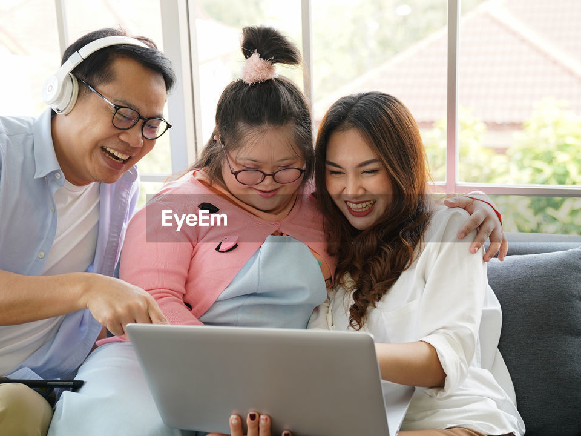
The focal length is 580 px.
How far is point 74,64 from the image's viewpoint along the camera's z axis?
139 centimetres

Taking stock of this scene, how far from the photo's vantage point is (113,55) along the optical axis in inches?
55.8

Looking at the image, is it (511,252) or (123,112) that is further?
(511,252)

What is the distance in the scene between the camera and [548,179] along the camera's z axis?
229 centimetres

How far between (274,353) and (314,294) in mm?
489

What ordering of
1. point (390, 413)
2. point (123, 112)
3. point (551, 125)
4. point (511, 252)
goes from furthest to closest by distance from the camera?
point (551, 125)
point (511, 252)
point (123, 112)
point (390, 413)

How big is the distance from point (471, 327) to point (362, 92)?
2.15 feet

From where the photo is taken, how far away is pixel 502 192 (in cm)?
225

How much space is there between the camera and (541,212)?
2.30 m

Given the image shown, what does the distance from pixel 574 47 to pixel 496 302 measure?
3.73 feet

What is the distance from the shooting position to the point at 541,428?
1.58 metres

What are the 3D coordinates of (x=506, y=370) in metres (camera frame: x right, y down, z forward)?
(0.57, 0.40, 1.56)

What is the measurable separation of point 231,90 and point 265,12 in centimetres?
119

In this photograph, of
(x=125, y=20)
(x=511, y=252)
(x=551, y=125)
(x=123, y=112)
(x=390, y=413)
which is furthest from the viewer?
(x=125, y=20)

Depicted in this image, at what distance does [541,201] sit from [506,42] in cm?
62

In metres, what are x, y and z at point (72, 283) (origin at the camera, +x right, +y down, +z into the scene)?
(-0.45, 0.14, 1.20)

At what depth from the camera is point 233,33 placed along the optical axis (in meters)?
2.64

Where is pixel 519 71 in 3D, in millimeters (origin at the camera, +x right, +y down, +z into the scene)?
(870, -556, 2263)

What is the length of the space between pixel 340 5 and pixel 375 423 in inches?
74.1

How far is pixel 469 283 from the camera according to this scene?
4.34 ft

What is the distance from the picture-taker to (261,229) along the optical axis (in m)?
1.54

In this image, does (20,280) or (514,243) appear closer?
(20,280)

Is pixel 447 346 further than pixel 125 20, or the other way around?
pixel 125 20
